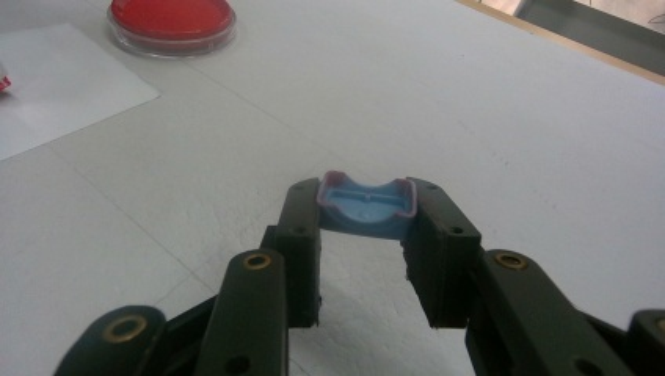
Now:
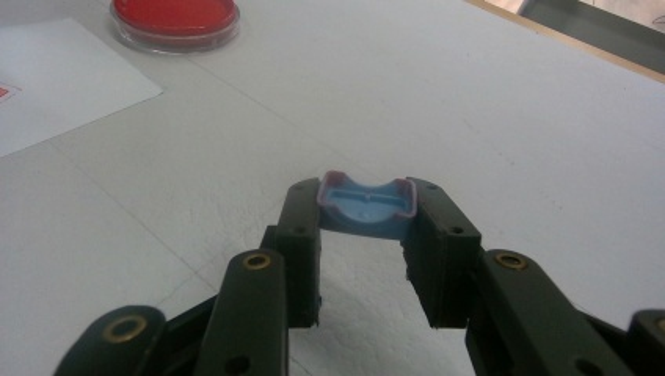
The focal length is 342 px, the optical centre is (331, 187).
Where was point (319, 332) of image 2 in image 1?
[313, 331]
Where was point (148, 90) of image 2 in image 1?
[145, 93]
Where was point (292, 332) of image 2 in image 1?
[291, 332]
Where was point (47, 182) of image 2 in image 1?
[46, 185]
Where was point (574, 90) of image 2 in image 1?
[568, 90]
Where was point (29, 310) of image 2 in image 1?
[27, 312]
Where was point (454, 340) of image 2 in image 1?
[448, 338]
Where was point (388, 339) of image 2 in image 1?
[382, 337]
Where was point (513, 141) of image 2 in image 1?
[507, 141]
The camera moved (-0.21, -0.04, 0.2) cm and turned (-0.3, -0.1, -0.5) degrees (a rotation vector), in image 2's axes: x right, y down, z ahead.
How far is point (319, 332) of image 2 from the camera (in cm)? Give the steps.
Same point in image 1: (313, 331)
Lens distortion: small
With the camera's turn undone = (313, 331) rotated by (0.3, 0.1, 0.5) degrees = (312, 329)
Disparity in x = 312 - 319 = -7 px, too small to triangulate
Depth ≈ 12.2 cm
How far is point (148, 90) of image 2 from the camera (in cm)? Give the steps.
Same point in image 1: (145, 93)
Lens distortion: small
With the camera's turn undone = (145, 93) rotated by (0.3, 0.1, 0.5) degrees = (146, 90)
Disparity in x = 146 - 148 = -2 px, too small to triangulate
Depth ≈ 18.8 cm
